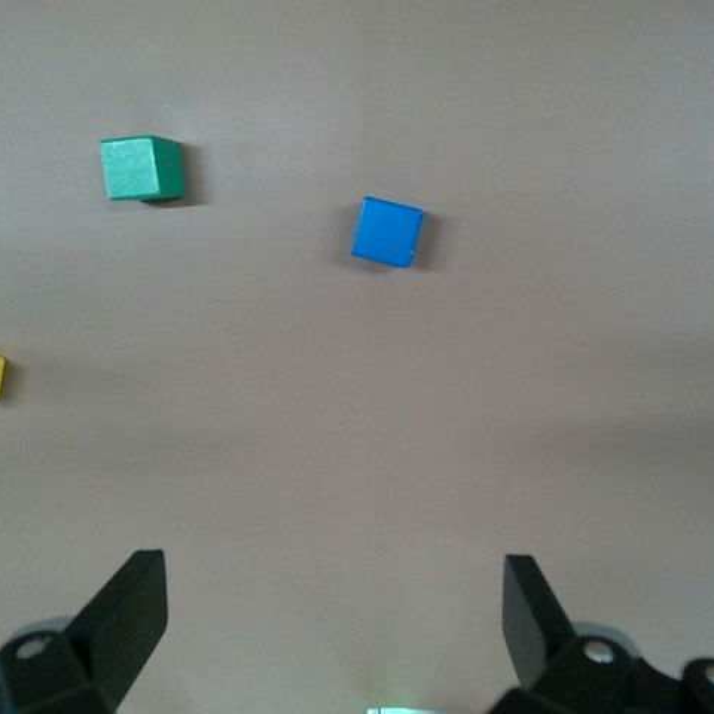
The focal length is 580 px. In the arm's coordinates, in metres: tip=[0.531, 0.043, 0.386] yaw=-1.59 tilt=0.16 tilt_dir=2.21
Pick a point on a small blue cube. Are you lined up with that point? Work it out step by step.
Small blue cube: at (386, 234)
Going straight down, the gripper lands at: (416, 334)
Offset right in the image ≈ -0.023 m
Offset up in the image ≈ 0.093 m
Image right, in the arm's axes = (cos(yaw), sin(yaw)) = (cos(-1.59), sin(-1.59)) = (-0.019, -1.000)
Image up, in the arm's axes = (-sin(yaw), cos(yaw)) = (1.000, -0.019)
Move = offset right · image right + offset up · image up = -0.023 · (-0.019, -1.000) + 0.093 · (1.000, -0.019) = (0.093, 0.021) m
New position = tip + move = (0.531, 0.043) + (0.093, 0.021) = (0.624, 0.064) m
Length of the move = √(0.093² + 0.021²) = 0.095 m
Lined up (within 0.02 m)? 0.095 ≥ 0.02, so no
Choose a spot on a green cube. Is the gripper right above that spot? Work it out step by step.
Green cube: at (142, 164)
Going straight down, the gripper lands at: (416, 334)
Offset right in the image ≈ -0.231 m
Offset up in the image ≈ 0.154 m
Image right, in the arm's axes = (cos(yaw), sin(yaw)) = (cos(-1.59), sin(-1.59)) = (-0.019, -1.000)
Image up, in the arm's axes = (-sin(yaw), cos(yaw)) = (1.000, -0.019)
Move = offset right · image right + offset up · image up = -0.231 · (-0.019, -1.000) + 0.154 · (1.000, -0.019) = (0.158, 0.228) m
New position = tip + move = (0.531, 0.043) + (0.158, 0.228) = (0.689, 0.271) m
Length of the move = √(0.158² + 0.228²) = 0.277 m
Lined up (within 0.02 m)? 0.277 ≥ 0.02, so no
